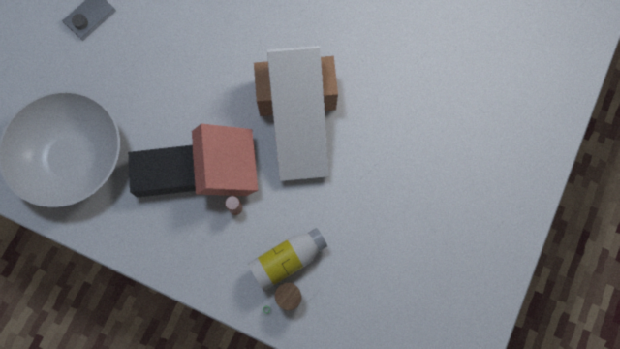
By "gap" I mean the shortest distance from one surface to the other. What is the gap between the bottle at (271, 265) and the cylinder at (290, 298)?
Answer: 0.6 centimetres
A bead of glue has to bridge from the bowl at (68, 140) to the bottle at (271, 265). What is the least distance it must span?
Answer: 21.8 centimetres
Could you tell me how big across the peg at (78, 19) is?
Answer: 2.1 centimetres
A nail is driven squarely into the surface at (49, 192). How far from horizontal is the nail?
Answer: 48 deg
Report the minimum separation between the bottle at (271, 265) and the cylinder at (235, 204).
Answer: 6.8 centimetres
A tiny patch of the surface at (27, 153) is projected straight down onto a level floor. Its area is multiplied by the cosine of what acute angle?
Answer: 41 deg
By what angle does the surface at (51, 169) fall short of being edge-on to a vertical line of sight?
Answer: 87 deg
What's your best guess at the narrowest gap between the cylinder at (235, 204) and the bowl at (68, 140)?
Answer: 15.5 centimetres
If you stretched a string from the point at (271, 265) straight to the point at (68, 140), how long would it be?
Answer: 35.0 centimetres
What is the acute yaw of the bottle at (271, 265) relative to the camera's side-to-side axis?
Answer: 31 deg
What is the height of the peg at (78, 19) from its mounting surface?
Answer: 1.0 centimetres
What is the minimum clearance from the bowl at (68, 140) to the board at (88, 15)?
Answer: 10.7 centimetres
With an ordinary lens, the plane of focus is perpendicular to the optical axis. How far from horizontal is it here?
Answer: 14 deg
